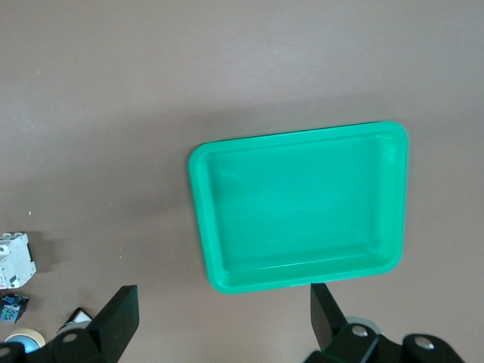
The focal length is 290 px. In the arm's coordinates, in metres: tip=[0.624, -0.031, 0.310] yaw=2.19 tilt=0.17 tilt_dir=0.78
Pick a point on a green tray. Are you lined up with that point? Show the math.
Green tray: pixel (303, 207)
Going straight down, the gripper lands at: (229, 165)
Offset right in the picture ≈ 0.123 m
Offset up in the picture ≈ -0.075 m
Picture right, in the arm's axes = (cos(yaw), sin(yaw)) = (cos(2.19), sin(2.19)) = (-0.580, 0.814)
Picture up, in the arm's axes = (-sin(yaw), cos(yaw)) = (-0.814, -0.580)
Move = offset right × picture right + offset up × picture up = 0.123 × (-0.580, 0.814) + (-0.075) × (-0.814, -0.580) = (-0.010, 0.144) m
Target = tip + move = (0.624, -0.031) + (-0.010, 0.144) = (0.614, 0.113) m
Distance to move = √((-0.010)² + 0.144²) = 0.144 m
Lined up (within 0.02 m)? 0.144 ≥ 0.02, so no
